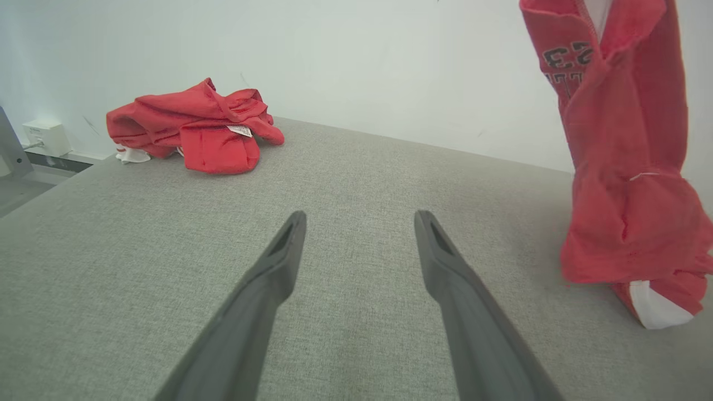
<question>For my depth test, please say which of the spot at pixel (457, 131) and the garment at (618, 167) is the farther object.</question>
<answer>Between the spot at pixel (457, 131) and the garment at (618, 167), the one lying at greater depth is the spot at pixel (457, 131).</answer>
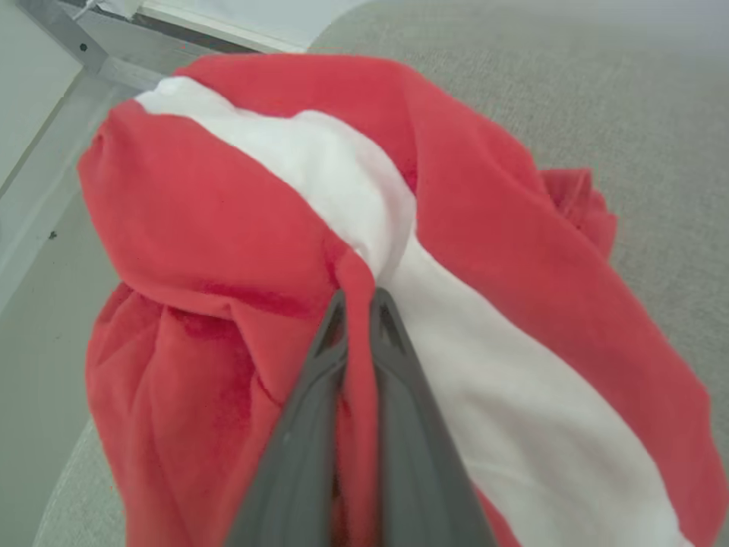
<question>For my depth test, please say which of the grey counter at (705, 229) and the spot at pixel (26, 101) is the farther object.</question>
<answer>Between the grey counter at (705, 229) and the spot at pixel (26, 101), the one lying at greater depth is the spot at pixel (26, 101).</answer>
